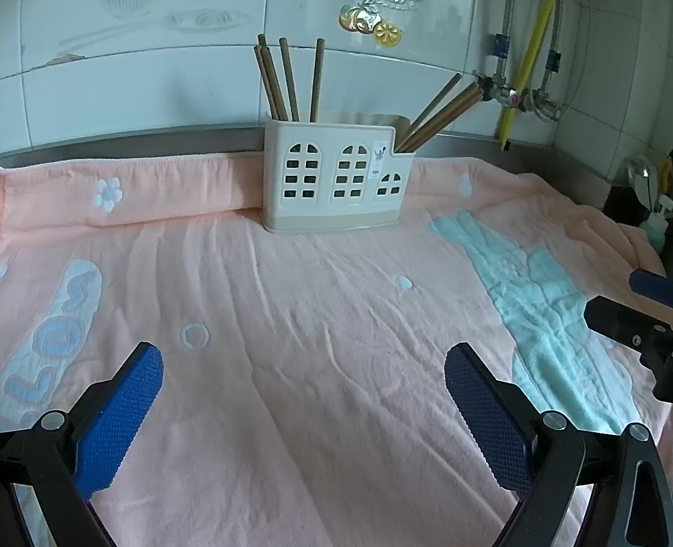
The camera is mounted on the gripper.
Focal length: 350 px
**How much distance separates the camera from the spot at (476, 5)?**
415 mm

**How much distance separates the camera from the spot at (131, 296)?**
304 mm

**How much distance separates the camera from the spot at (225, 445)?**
215 mm

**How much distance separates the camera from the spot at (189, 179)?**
403 mm

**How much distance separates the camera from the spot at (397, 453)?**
230 mm

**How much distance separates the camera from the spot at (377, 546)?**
173 mm

